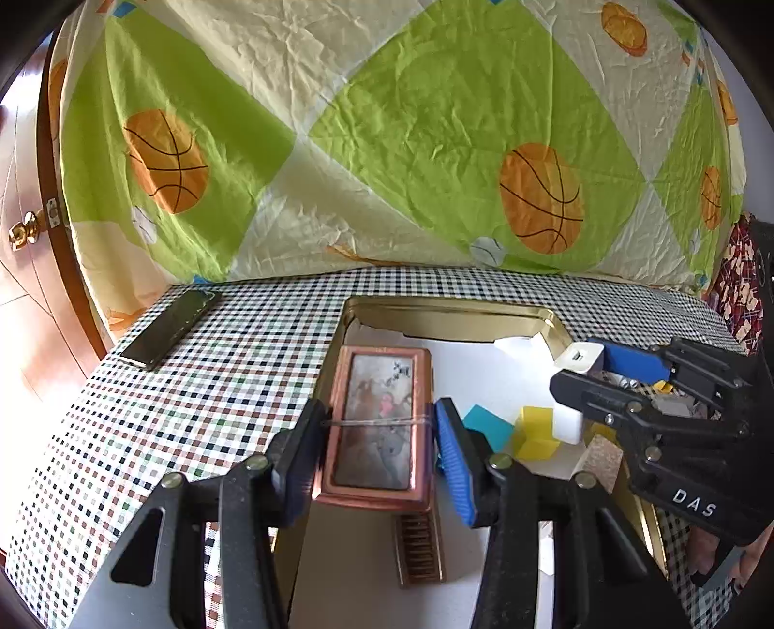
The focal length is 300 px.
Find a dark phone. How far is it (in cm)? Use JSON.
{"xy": [178, 317], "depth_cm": 31.5}
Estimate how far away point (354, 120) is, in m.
0.275
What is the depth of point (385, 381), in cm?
12.2
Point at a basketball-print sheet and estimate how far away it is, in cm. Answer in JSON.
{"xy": [227, 138], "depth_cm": 27.2}
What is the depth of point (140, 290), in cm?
39.5
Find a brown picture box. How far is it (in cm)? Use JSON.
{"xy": [377, 464], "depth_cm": 9.7}
